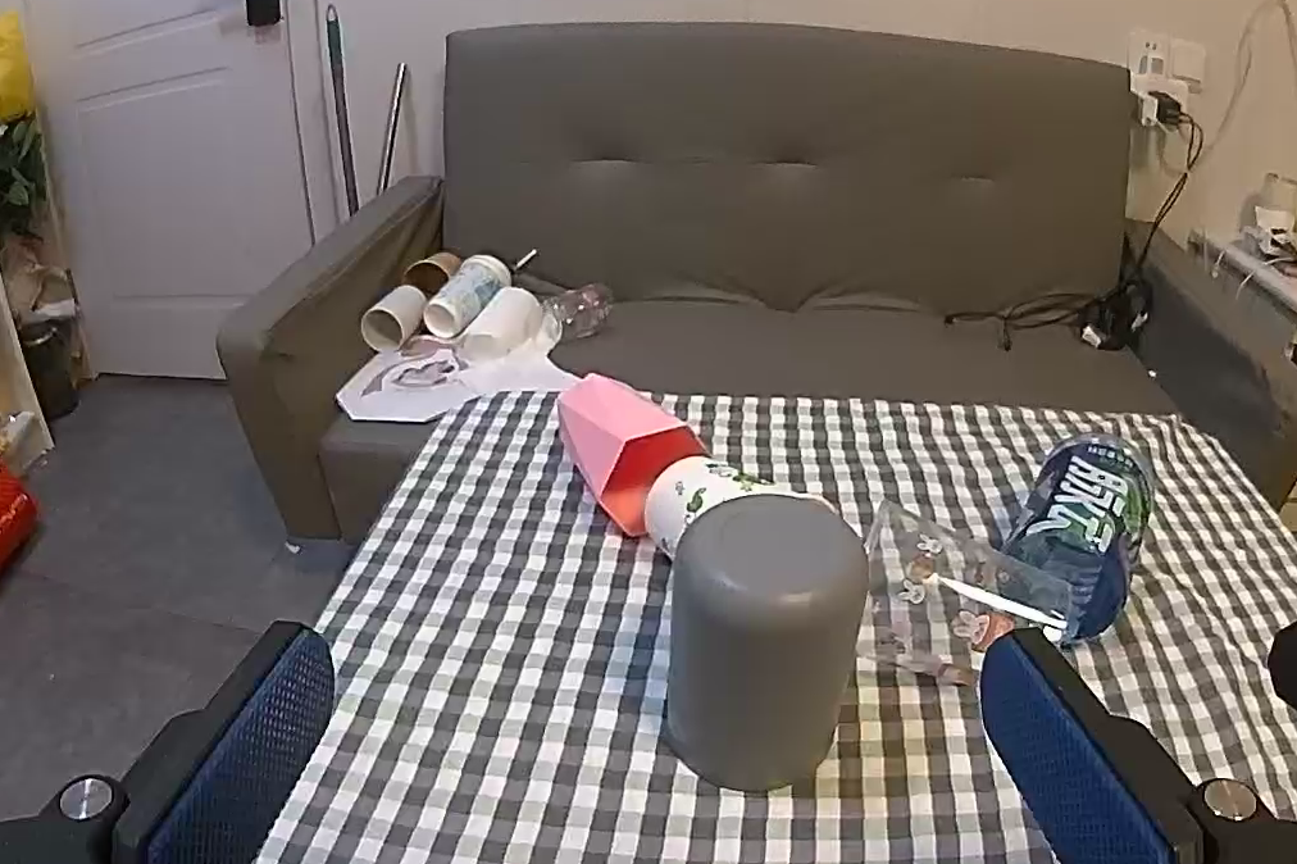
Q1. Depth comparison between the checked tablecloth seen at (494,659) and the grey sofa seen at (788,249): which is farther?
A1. grey sofa

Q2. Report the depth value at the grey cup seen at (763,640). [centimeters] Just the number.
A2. 23.9

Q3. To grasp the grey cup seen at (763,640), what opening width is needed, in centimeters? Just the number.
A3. 6.5

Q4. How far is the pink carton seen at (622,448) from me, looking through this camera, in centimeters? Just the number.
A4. 39.5

